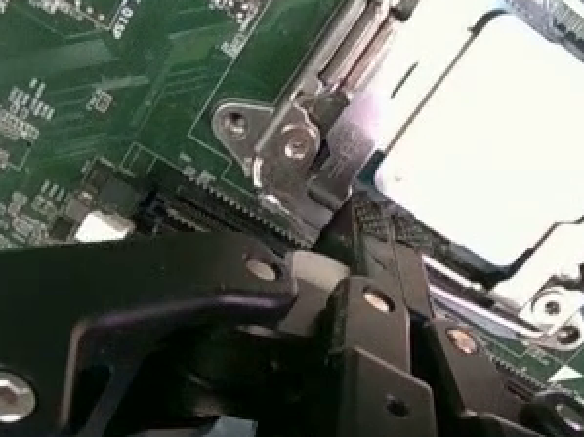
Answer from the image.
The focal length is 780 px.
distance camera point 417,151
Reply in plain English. That's 6.2 in.
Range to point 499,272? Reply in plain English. Estimated at 6.8 in.
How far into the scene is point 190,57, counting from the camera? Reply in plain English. About 6.3 in from the camera.
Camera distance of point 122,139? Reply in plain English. It's about 6.6 in away.
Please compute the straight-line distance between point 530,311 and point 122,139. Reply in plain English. Somewhere around 3.9 in.
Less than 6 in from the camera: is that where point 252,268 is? yep
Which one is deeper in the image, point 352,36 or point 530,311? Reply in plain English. My answer is point 530,311.
